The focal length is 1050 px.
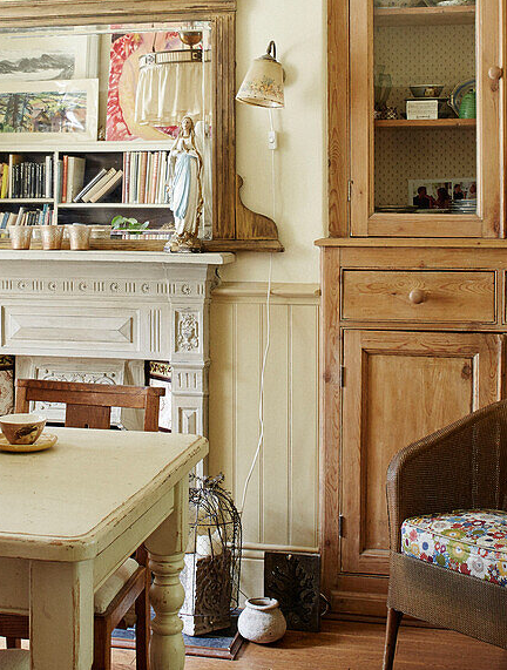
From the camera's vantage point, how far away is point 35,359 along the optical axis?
3.80 metres

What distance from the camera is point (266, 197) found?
12.0ft

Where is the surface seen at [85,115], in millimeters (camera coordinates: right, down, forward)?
(-608, -793, 3739)

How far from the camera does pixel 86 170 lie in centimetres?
376

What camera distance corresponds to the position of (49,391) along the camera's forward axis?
2.76 meters

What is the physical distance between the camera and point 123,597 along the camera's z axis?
94.5 inches

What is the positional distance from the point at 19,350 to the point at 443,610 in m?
1.71

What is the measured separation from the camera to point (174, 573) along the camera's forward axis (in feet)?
7.88

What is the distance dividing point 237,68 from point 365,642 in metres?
1.96

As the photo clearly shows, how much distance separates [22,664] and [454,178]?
2209mm

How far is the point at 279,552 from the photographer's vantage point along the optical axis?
3608mm

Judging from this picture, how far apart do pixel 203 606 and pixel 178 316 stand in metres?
0.96

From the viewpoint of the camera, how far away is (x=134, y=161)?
12.2 feet

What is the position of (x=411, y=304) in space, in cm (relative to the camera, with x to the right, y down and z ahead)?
(51, -10, 346)

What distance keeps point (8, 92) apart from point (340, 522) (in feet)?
6.37

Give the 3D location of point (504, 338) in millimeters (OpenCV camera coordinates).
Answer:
(796, 9, 3432)

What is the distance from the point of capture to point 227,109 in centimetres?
364

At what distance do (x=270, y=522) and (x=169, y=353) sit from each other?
0.69m
